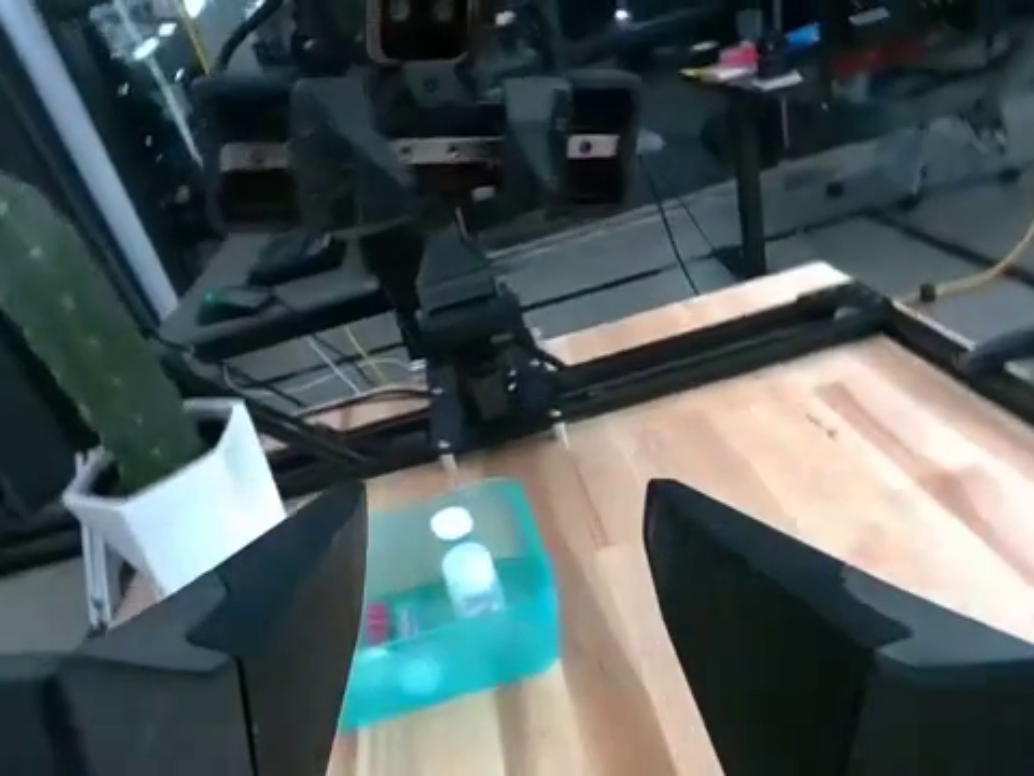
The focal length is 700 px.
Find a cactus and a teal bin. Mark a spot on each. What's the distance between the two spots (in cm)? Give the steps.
Cactus: at (31, 257), depth ≈ 44.7 cm
Teal bin: at (451, 643), depth ≈ 40.1 cm
Difference in the image plane ≈ 35.6 cm
Depth difference = 44.7 - 40.1 = 4.6 cm
Straight-line distance = √(difference in the image plane² + depth difference²) = √(35.6² + 4.6²) = 35.9 cm
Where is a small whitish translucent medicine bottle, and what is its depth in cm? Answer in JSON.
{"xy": [466, 563], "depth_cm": 42.8}
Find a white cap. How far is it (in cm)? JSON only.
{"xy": [451, 524], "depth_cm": 47.4}
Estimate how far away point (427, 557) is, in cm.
49.3
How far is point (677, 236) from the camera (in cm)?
314.6
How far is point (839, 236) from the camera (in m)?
2.73
